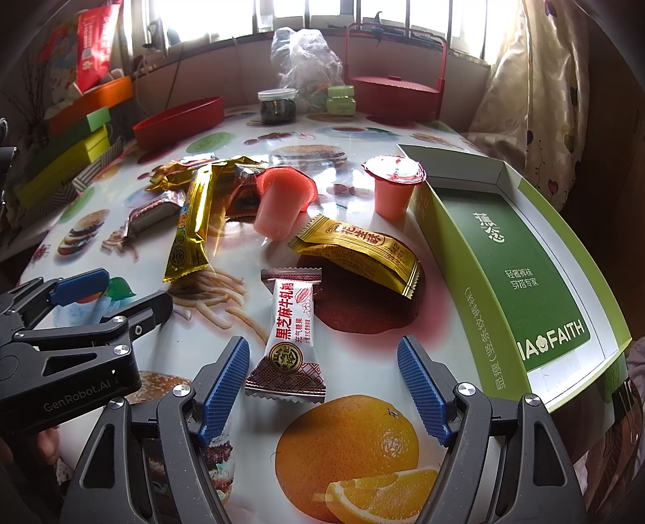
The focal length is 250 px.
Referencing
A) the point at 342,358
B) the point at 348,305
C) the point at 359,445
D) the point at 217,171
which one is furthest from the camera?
the point at 217,171

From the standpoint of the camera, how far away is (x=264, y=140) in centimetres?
31.9

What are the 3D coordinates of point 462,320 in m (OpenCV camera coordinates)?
(0.084, 0.027, 0.129)

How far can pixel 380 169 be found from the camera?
0.540 ft

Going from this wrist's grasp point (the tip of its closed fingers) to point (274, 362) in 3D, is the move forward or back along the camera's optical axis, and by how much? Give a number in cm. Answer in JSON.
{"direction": "back", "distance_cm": 2.8}

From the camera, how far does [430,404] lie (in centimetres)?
7.3

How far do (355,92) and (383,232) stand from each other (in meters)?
0.427

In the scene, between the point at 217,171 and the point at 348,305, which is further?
the point at 217,171

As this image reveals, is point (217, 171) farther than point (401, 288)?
Yes

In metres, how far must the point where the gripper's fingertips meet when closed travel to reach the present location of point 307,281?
0.035

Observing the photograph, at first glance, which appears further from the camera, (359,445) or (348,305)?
(348,305)

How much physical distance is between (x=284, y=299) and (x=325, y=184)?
0.473 ft

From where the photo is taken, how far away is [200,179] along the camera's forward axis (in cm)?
18.4

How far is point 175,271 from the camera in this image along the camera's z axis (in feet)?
0.488

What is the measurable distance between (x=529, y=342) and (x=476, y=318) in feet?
0.177

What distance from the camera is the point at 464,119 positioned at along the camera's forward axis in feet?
1.913

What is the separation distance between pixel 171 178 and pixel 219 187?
0.058 metres

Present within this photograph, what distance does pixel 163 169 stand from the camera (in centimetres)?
23.5

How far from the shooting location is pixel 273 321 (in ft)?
0.374

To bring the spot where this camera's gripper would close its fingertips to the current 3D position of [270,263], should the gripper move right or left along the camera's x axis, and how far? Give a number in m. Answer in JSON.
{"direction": "left", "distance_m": 0.035}

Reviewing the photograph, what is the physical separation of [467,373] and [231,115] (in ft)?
2.087

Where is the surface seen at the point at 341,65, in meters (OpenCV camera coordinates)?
(0.042, -0.450, 0.391)

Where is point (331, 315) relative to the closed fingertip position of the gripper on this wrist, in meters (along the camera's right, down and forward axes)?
(0.004, -0.014, 0.007)

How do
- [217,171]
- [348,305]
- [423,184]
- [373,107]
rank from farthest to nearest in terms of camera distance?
[373,107] → [217,171] → [423,184] → [348,305]

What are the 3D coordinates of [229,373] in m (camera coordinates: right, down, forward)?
(-0.036, 0.039, 0.087)

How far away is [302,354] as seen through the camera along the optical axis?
0.105 meters

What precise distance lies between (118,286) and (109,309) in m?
0.023
